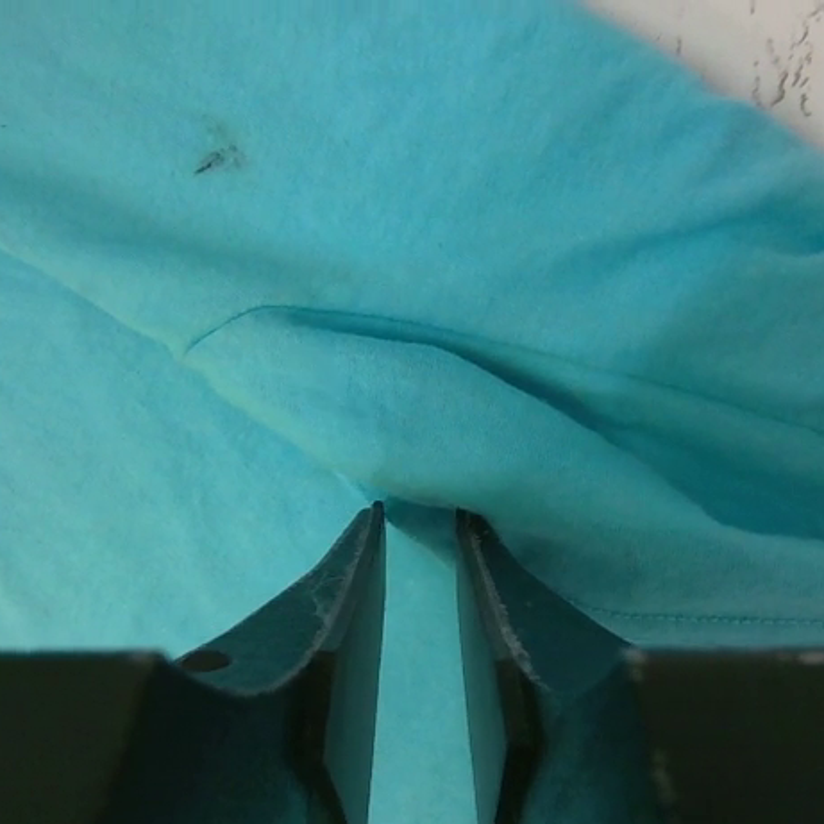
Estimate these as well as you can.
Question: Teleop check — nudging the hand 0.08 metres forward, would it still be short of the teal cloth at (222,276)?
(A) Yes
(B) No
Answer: B

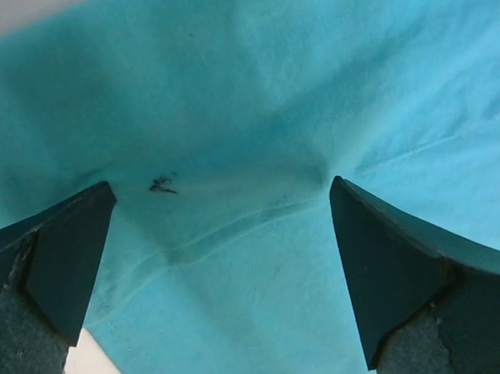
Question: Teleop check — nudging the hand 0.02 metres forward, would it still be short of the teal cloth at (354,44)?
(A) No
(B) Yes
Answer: B

